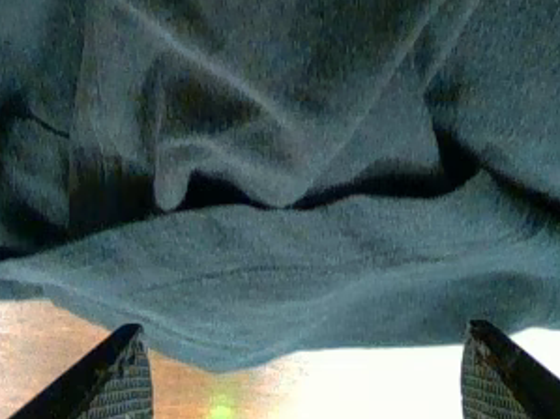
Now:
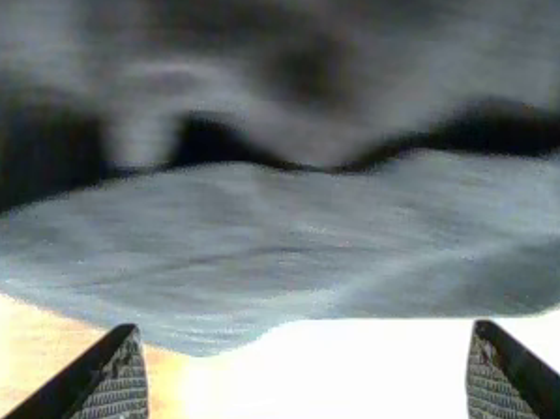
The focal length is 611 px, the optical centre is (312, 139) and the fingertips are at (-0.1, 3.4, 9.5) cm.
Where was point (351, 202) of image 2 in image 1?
[309, 231]
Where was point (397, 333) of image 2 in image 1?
[383, 368]
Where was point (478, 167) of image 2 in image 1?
[396, 206]
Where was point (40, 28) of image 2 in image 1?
[108, 120]
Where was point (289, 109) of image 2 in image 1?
[263, 169]
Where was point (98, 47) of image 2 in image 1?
[147, 132]
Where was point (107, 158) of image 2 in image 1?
[149, 202]
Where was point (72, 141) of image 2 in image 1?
[127, 197]
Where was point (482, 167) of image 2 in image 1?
[398, 206]
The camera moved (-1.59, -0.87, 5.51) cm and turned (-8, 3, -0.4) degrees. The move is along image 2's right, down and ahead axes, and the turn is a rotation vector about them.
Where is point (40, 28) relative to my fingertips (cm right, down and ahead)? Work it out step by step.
Same point in image 1: (108, 120)
Lens distortion: small
Corrected for the turn = (108, 120) rotated by (8, -3, 0.4) degrees = (69, 31)
Shift in x = 69 - 40 = 29 px
Pixels from centre = 69 - 312 = -243 px
Depth = (focal length * move right - pixels from centre * move ahead) / shift = (611 * (-1.59) - (-243) * 5.51) / 29 = (-971.49 - (-1338.93)) / 29 = 367.44 / 29 = 12.7 cm
Right of the camera = (x - centre x) * depth / focal length = (40 - 312) * 12.7 / 611 = -5.7 cm
Down from the camera = (y - centre y) * depth / focal length = (28 - 139) * 12.7 / 611 = -2.3 cm
Offset = (right, down, depth) - fingertips = (-5.7, -2.3, 12.7) - (-0.1, 3.4, 9.5) = (-5.6, -5.7, 3.2) cm
Between the fingers? no
